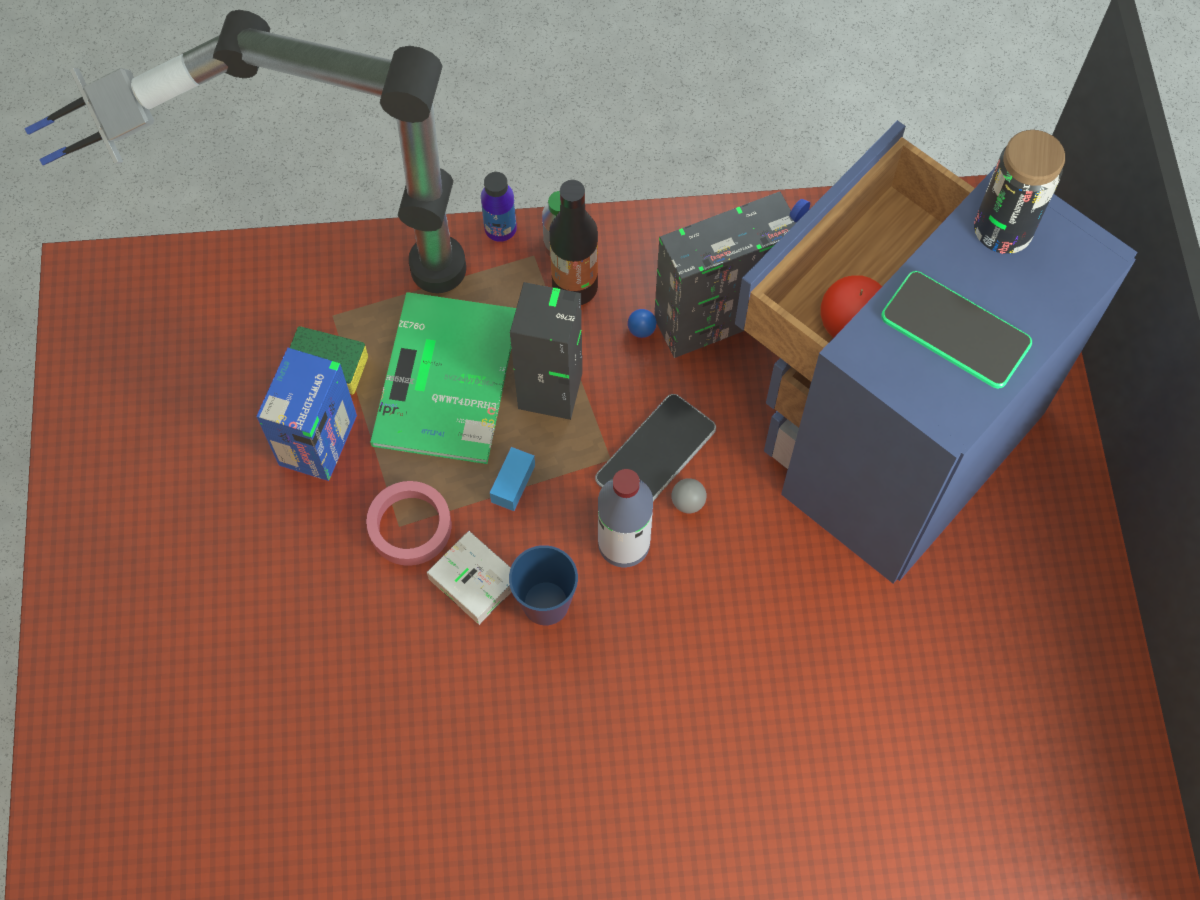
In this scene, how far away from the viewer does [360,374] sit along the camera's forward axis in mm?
2107

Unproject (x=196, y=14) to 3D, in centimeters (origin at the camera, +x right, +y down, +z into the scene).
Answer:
(-84.8, -91.5, 347.5)

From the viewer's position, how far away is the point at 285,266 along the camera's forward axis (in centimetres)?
217.8

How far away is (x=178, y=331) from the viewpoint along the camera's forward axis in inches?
84.24

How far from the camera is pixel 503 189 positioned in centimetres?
209.5

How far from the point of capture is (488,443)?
6.764ft

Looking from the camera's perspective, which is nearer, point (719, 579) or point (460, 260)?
point (719, 579)

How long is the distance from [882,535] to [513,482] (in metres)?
0.45

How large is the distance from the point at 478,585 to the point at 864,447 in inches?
19.64

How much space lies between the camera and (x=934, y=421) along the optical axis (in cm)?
166.2

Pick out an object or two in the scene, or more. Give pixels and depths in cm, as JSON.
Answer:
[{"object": "bottle", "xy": [574, 244], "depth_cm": 201.9}, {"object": "ball", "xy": [641, 323], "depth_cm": 210.5}]

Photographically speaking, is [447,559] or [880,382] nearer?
[880,382]

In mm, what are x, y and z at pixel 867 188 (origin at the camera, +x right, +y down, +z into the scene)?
(297, -290, 1835)

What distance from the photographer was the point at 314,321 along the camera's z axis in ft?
7.04

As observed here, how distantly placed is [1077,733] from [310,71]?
3.854ft

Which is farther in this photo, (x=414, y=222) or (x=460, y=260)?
(x=460, y=260)

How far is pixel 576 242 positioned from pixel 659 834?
0.71m

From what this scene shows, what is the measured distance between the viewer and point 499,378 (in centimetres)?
209.7
